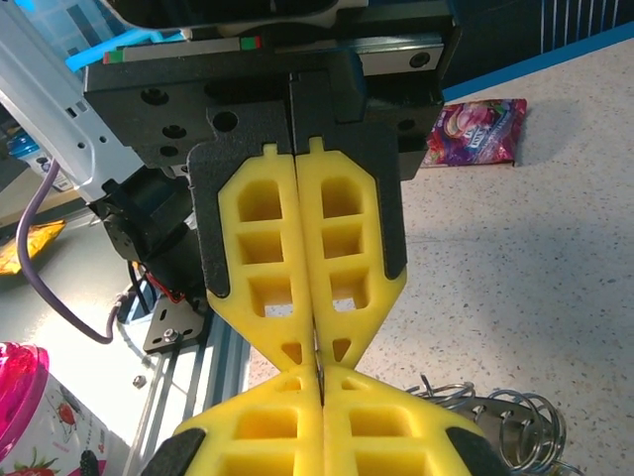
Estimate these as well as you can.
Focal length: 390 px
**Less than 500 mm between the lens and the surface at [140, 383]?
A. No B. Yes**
B. Yes

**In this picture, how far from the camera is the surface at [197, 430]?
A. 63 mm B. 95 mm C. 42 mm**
A. 63 mm

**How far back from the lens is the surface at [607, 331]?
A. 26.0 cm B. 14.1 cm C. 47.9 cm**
A. 26.0 cm

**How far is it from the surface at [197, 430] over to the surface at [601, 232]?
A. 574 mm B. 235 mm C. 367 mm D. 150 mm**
C. 367 mm

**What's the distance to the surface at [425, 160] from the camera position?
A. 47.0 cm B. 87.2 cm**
A. 47.0 cm

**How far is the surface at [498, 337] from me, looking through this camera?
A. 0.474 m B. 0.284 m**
B. 0.284 m

